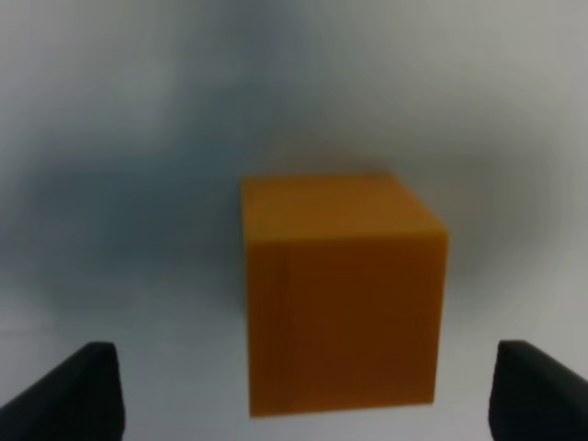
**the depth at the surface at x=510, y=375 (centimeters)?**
Approx. 11.2 cm

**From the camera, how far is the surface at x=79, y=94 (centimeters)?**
Approx. 12.5 cm

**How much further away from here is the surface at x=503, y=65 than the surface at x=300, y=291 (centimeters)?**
Approx. 2.6 cm

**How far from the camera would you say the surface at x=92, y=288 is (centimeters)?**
Approx. 14.3 cm

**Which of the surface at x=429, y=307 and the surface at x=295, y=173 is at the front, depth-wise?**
The surface at x=429, y=307

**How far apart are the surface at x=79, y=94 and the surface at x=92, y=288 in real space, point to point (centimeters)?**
Approx. 4.9 cm

